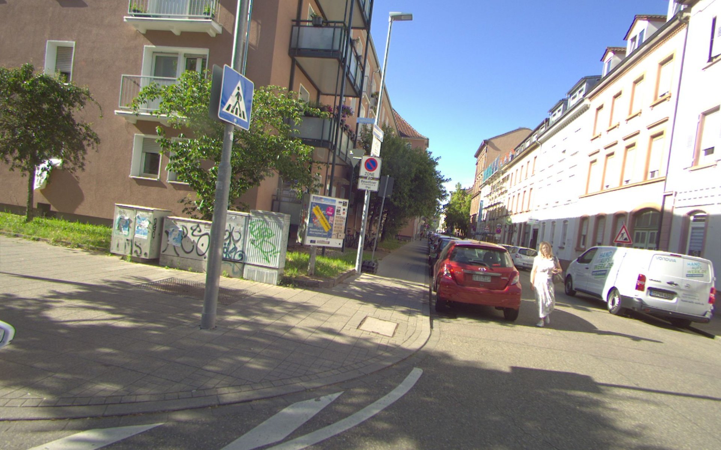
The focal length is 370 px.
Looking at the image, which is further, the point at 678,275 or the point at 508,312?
the point at 678,275

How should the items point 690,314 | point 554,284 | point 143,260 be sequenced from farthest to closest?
point 690,314 > point 143,260 > point 554,284

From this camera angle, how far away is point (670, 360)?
605 cm

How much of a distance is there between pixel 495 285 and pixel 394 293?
2.53m

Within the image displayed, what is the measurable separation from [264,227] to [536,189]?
33.8 meters

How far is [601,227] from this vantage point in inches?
851

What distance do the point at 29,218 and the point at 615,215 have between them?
25.6 meters

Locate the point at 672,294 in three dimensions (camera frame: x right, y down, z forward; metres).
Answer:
(7.73, 1.44, 9.23)

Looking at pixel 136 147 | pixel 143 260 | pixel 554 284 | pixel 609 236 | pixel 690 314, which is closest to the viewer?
pixel 554 284

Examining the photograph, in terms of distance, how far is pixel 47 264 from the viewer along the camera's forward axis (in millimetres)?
6710

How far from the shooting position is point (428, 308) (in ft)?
25.8

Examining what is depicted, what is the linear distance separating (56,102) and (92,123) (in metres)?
3.31

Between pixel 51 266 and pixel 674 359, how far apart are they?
10.8 metres

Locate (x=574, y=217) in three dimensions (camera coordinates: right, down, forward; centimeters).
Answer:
(1451, -115, 2531)

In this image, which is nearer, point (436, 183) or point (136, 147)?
point (136, 147)

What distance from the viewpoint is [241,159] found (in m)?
7.45

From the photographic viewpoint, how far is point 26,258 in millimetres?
6916

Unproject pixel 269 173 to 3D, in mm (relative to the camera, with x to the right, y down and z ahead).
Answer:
(-1942, -1256, 7789)

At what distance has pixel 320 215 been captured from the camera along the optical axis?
25.1 feet

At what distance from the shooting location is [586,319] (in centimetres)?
878

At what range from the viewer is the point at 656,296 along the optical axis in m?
9.27

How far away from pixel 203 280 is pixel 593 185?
24.2m

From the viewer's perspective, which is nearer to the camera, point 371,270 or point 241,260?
point 241,260
